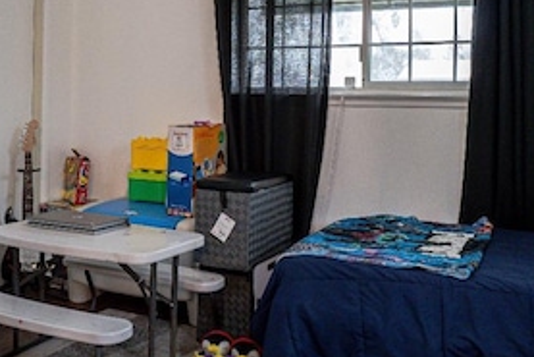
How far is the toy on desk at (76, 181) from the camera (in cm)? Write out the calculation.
Opposite edges: (78, 149), (75, 206)
Real span ~ 35.3 cm
Span in pixels = sqrt((78 - 75)**2 + (206 - 149)**2) = 57 px
Focal length ~ 630 px
Distance = focal length * real span / span in pixels = 630 * 35.3 / 57 = 390.2 cm
